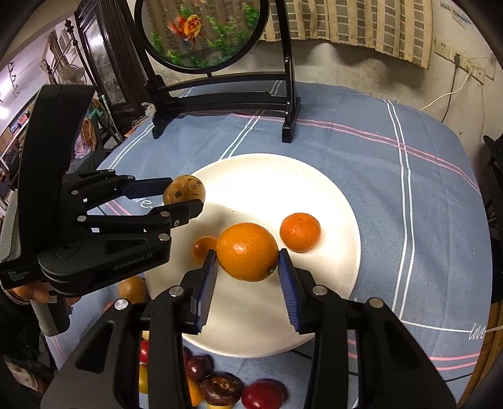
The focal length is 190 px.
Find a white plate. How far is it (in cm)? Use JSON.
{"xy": [257, 188], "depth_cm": 26.9}
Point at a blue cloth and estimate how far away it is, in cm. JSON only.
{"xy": [400, 168], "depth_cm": 23.4}
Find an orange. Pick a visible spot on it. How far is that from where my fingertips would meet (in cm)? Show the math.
Where the fingertips would meet: at (250, 258), depth ≈ 12.9 cm
Orange: at (247, 249), depth ≈ 10.2 cm
Forward = object depth - fingertip depth = 10.2 - 12.9 = -2.7 cm
Right of the fingertips ≈ -0.2 cm
Down from the fingertips ≈ -1.3 cm
Distance = sqrt(forward^2 + right^2 + down^2) = sqrt((-2.7)^2 + (-0.2)^2 + (-1.3)^2) = 3.0 cm
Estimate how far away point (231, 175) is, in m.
0.279
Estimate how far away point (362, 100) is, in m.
0.351
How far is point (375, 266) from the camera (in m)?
0.179
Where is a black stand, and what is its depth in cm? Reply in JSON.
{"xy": [170, 107], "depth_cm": 44.0}
